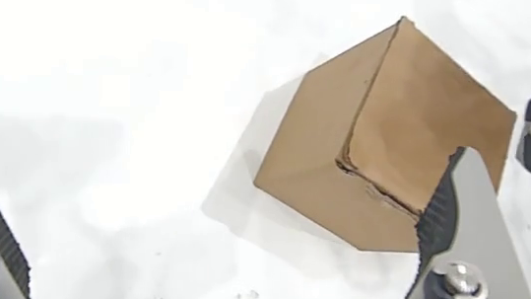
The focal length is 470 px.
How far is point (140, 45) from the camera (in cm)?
25.8
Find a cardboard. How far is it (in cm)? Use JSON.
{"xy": [370, 127], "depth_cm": 19.9}
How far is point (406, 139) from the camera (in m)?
0.205
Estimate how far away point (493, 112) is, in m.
0.227
